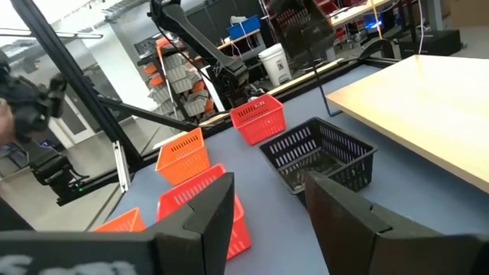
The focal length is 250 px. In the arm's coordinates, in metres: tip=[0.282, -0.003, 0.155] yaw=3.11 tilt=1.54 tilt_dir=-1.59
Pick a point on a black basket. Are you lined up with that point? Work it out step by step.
Black basket: at (315, 147)
Going straight down, the gripper lands: below the picture
Offset right in the picture ≈ 0.051 m
Offset up in the picture ≈ 0.289 m
Picture right, in the arm's axes = (cos(yaw), sin(yaw)) = (cos(3.11), sin(3.11)) = (-1.000, 0.032)
Picture up, in the arm's axes = (-sin(yaw), cos(yaw)) = (-0.032, -1.000)
Move = offset right * picture right + offset up * picture up = 0.051 * (-1.000, 0.032) + 0.289 * (-0.032, -1.000) = (-0.060, -0.287) m
New position = tip + move = (0.282, -0.003) + (-0.060, -0.287) = (0.222, -0.290) m
Length of the move = sqrt((-0.060)^2 + (-0.287)^2) = 0.293 m
Lined up (within 0.02 m)? 0.293 >= 0.02, so no
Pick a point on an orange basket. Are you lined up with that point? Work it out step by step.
Orange basket: at (184, 160)
Going straight down, the gripper lands: below the picture
Offset right in the picture ≈ -0.198 m
Offset up in the picture ≈ 0.366 m
Picture right, in the arm's axes = (cos(yaw), sin(yaw)) = (cos(3.11), sin(3.11)) = (-1.000, 0.032)
Picture up, in the arm's axes = (-sin(yaw), cos(yaw)) = (-0.032, -1.000)
Move = offset right * picture right + offset up * picture up = -0.198 * (-1.000, 0.032) + 0.366 * (-0.032, -1.000) = (0.186, -0.372) m
New position = tip + move = (0.282, -0.003) + (0.186, -0.372) = (0.468, -0.375) m
Length of the move = sqrt(0.186^2 + (-0.372)^2) = 0.416 m
Lined up (within 0.02 m)? 0.416 >= 0.02, so no
